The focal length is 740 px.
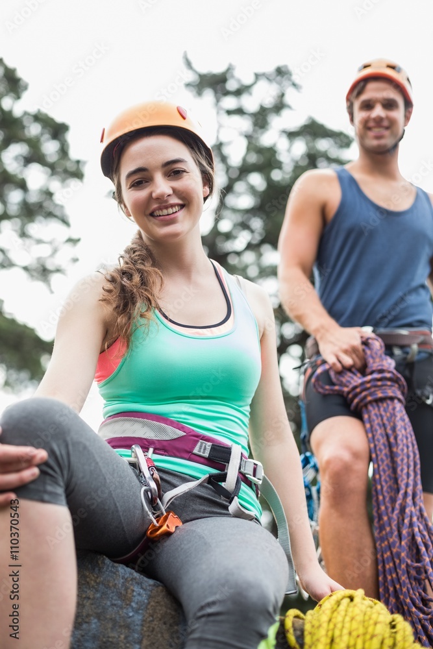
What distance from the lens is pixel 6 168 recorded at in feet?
33.9

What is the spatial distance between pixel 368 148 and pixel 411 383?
1.15m

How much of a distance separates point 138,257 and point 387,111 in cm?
163

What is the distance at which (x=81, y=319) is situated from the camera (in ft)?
6.83

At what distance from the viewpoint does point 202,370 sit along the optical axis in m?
2.12

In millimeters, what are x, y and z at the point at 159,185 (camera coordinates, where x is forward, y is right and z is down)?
(2357, -183, -445)

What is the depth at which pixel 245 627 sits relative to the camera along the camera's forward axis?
4.94ft

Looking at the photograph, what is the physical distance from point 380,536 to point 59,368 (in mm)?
1388

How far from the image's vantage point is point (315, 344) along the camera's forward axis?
3234 mm

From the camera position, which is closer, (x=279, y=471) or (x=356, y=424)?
(x=279, y=471)

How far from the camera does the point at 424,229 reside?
11.1 feet

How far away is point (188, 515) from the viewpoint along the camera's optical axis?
195 cm

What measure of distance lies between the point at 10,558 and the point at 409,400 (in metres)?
1.97

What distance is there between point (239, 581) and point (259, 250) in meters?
9.32

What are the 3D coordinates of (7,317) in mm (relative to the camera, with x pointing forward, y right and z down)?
(9422, -2671, -95)

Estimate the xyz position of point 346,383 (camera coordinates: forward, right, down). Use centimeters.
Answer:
(293, 52, 24)

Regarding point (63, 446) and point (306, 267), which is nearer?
point (63, 446)

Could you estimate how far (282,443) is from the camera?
243 cm

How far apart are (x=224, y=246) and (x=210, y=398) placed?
8.53 meters

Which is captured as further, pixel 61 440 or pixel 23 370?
pixel 23 370

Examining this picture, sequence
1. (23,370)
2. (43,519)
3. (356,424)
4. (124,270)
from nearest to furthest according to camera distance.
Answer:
1. (43,519)
2. (124,270)
3. (356,424)
4. (23,370)

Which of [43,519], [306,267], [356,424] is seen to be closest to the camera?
[43,519]

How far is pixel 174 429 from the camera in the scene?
6.73 ft
